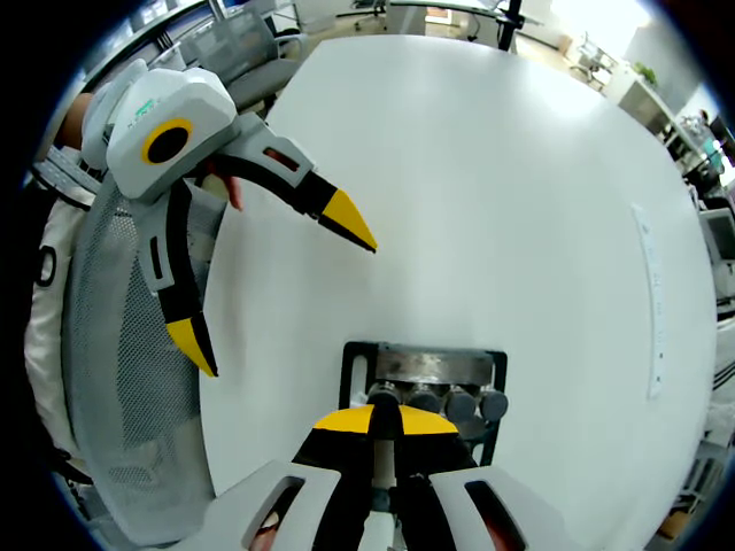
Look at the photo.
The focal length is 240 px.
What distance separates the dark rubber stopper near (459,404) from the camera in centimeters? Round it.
around 13 centimetres

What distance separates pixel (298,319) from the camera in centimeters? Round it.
around 21 centimetres

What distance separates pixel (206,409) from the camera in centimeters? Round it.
around 19 centimetres

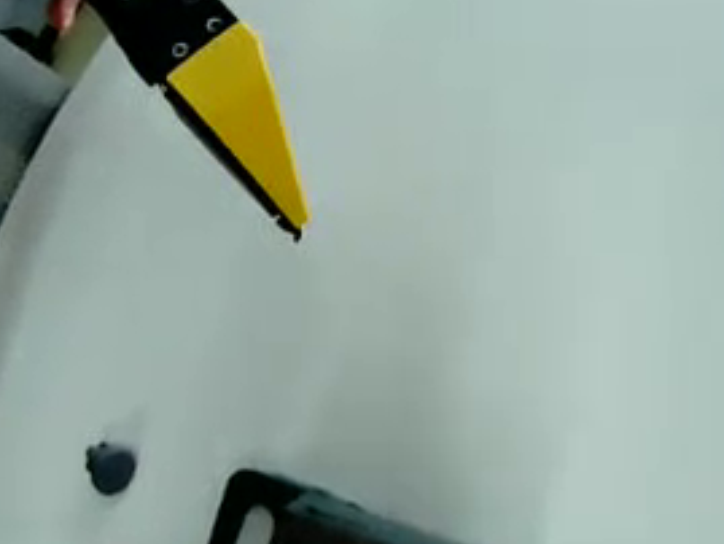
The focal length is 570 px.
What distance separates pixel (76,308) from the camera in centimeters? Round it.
around 22 centimetres

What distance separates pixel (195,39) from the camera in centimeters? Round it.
around 11 centimetres

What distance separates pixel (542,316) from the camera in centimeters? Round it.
around 19 centimetres

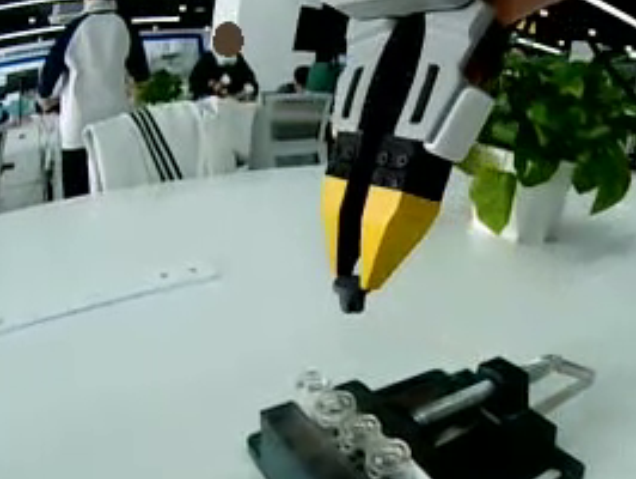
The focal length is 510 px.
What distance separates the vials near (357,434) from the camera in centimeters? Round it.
around 22 centimetres

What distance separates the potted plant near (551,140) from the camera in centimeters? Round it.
around 62 centimetres

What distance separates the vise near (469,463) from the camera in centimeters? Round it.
around 23 centimetres

